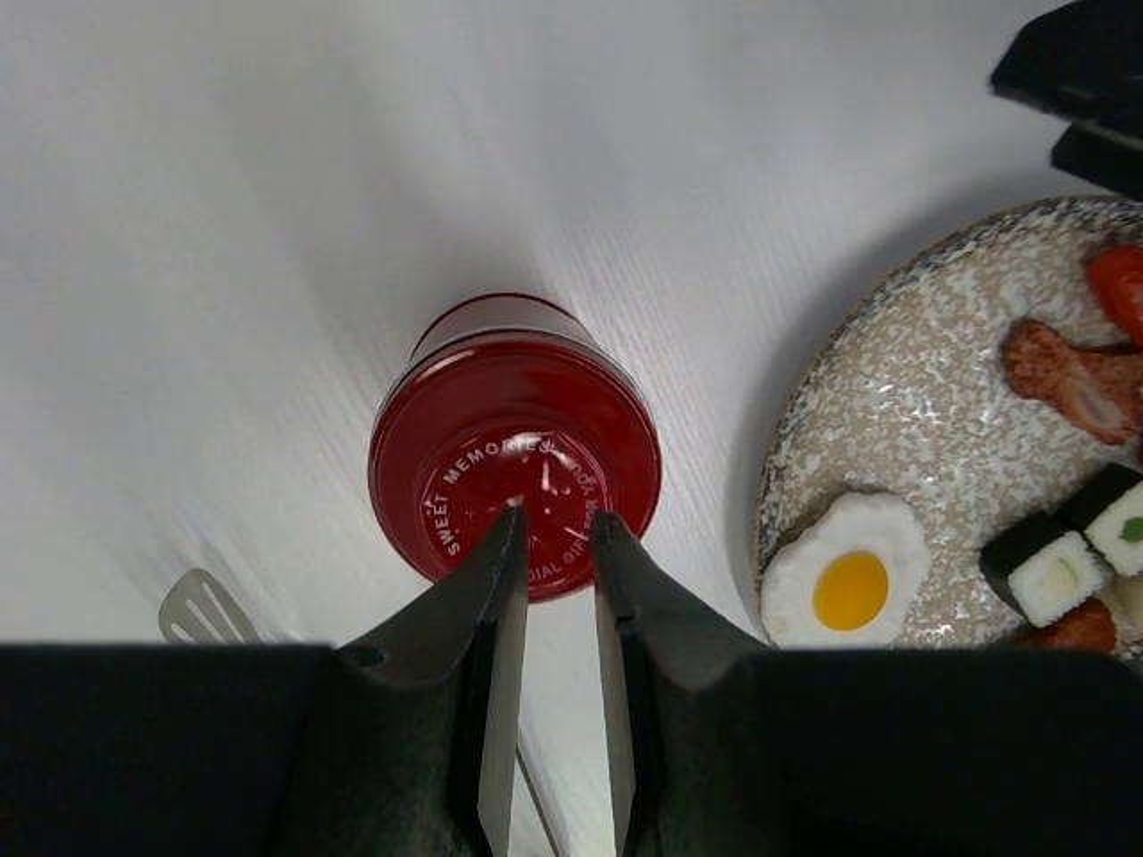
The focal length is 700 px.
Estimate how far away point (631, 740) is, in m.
0.075
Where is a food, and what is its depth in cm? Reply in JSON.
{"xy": [840, 588], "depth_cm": 31.8}
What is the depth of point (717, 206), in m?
0.283
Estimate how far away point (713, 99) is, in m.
0.271
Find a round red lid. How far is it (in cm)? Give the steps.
Position in the image: (509, 418)
Endpoints: (376, 432), (657, 492)
Span in the image = √((657 - 376)² + (492 - 432)²) = 287 px
True span ≈ 7.7 cm
Distance from the camera = focal length · true span / span in the image = 700 · 7.7 / 287 = 18.8 cm
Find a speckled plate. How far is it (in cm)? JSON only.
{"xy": [902, 409], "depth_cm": 31.2}
